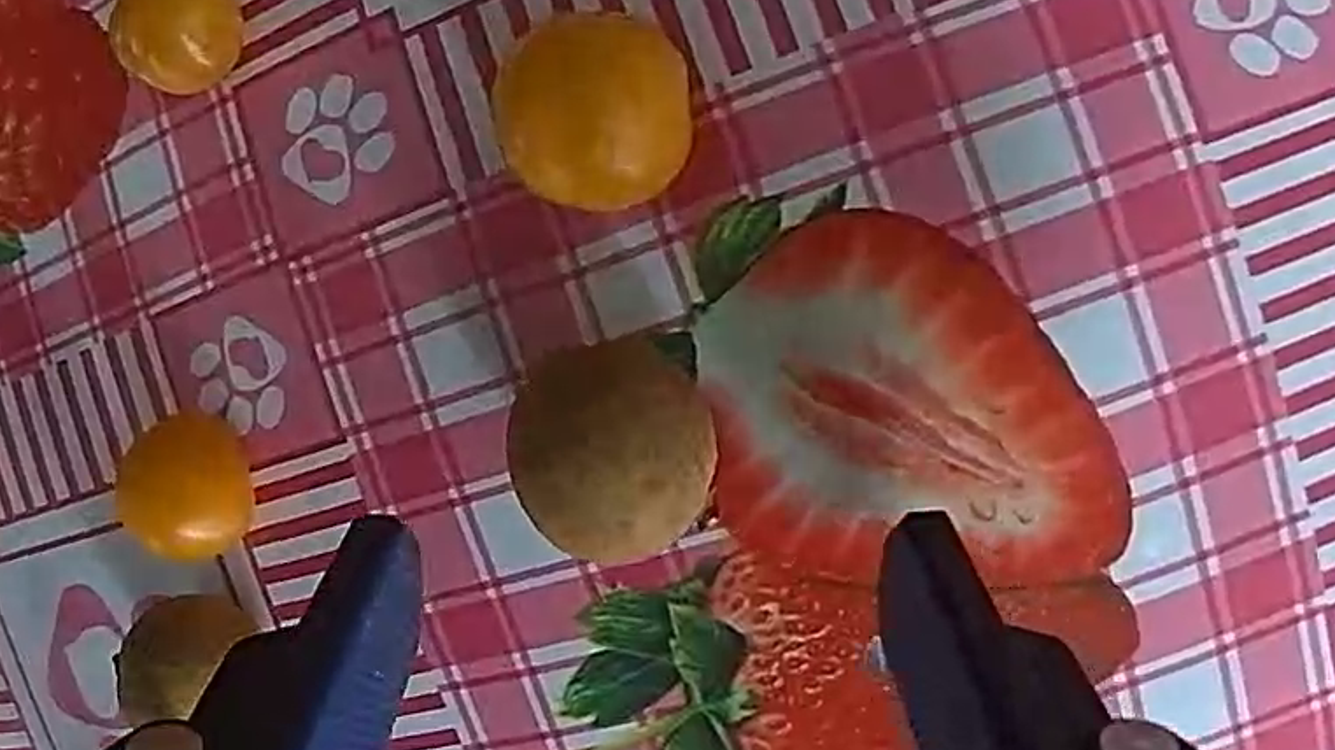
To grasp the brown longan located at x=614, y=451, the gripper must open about 2.5 cm.
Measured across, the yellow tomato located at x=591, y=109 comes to 2.5 cm.
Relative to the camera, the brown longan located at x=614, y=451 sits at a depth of 12.4 cm.
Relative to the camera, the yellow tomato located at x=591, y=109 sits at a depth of 12.4 cm.
